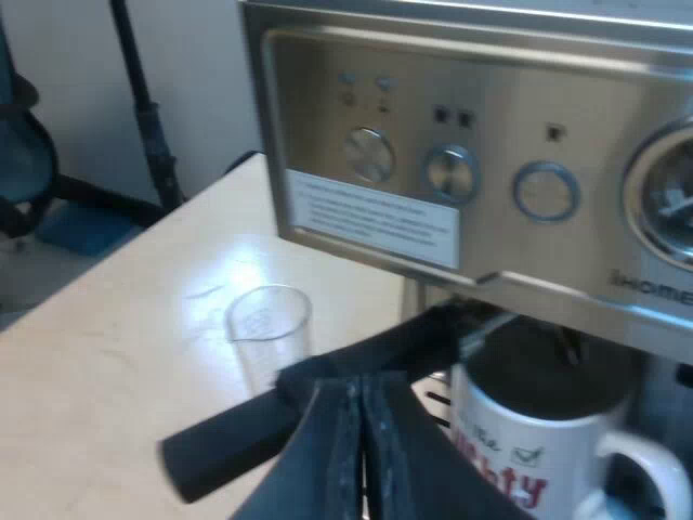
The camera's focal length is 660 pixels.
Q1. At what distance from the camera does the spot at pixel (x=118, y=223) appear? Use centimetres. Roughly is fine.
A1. 207

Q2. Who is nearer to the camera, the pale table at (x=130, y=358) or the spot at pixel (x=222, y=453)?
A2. spot at pixel (x=222, y=453)

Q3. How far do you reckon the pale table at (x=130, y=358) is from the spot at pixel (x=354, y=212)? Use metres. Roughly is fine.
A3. 0.37

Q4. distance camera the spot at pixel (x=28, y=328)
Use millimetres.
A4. 582

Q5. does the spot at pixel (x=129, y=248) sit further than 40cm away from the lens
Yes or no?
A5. yes

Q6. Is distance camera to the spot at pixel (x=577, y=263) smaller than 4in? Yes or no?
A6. no

